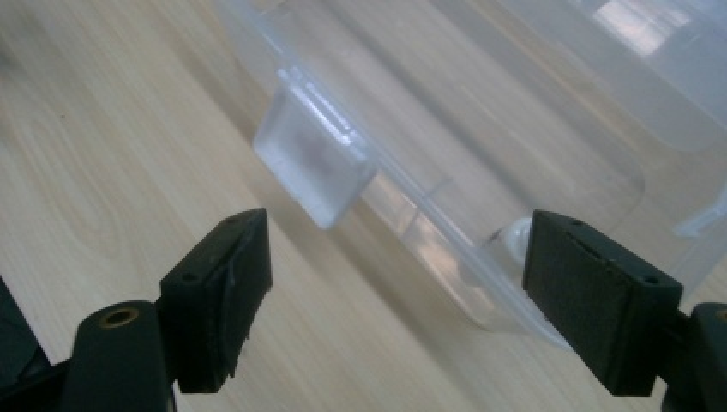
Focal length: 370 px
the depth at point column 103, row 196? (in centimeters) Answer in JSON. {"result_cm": 25.9}
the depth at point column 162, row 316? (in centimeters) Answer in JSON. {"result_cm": 6.7}
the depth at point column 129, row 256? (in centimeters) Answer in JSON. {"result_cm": 24.7}
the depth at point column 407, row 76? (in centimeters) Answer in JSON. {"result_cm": 29.4}
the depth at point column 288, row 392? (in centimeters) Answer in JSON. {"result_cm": 22.6}
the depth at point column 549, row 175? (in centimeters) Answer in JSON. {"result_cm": 27.4}
